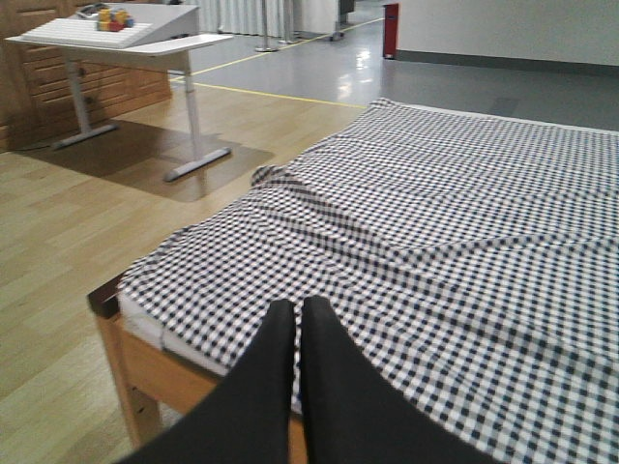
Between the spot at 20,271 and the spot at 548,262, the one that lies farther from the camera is the spot at 20,271.
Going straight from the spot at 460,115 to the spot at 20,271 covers 171.6 cm.
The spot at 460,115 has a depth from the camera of 154.1 cm.
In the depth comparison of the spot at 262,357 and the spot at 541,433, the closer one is the spot at 262,357.
